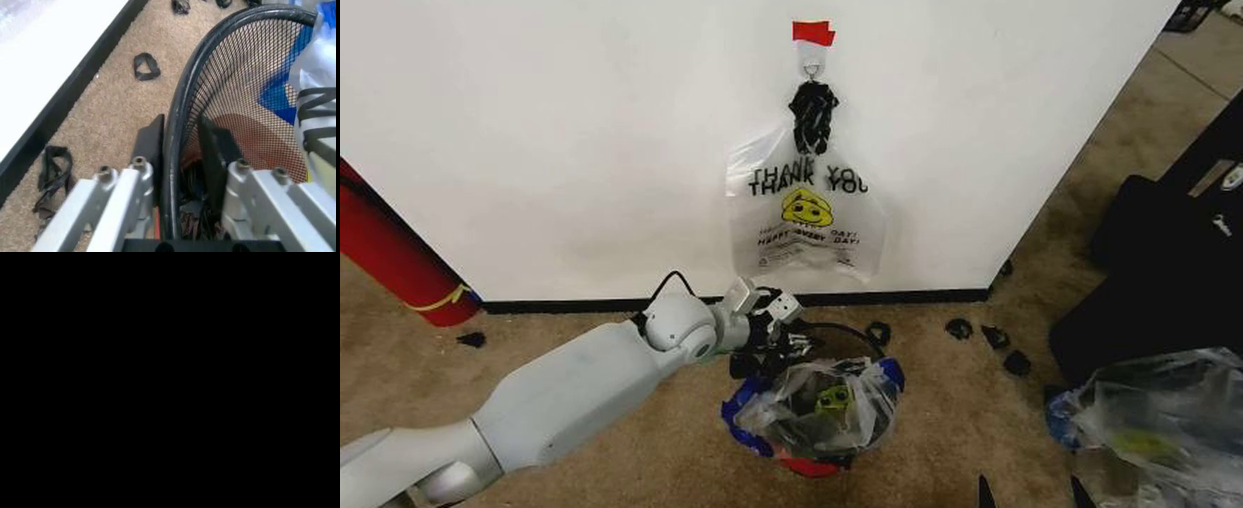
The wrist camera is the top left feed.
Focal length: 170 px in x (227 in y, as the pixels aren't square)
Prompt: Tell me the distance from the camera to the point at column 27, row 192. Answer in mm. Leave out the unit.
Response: 287

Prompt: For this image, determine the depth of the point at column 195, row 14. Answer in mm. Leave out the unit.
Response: 516

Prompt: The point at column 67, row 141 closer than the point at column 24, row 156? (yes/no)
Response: no

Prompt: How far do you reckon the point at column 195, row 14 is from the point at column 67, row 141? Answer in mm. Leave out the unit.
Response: 434

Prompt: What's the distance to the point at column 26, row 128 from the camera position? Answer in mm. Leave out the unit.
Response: 274

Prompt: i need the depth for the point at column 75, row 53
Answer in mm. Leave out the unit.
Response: 315

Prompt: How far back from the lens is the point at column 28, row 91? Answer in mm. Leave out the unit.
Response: 254

